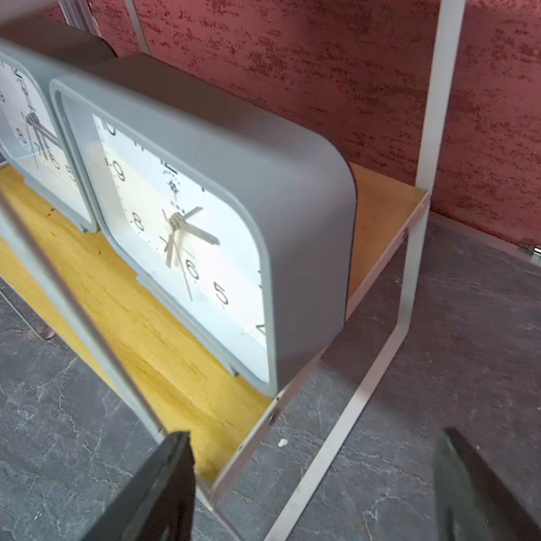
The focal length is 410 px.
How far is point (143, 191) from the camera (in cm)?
19.6
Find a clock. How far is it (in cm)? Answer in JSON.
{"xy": [224, 191], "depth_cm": 11.8}
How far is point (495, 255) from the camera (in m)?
0.44
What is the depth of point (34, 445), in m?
0.33
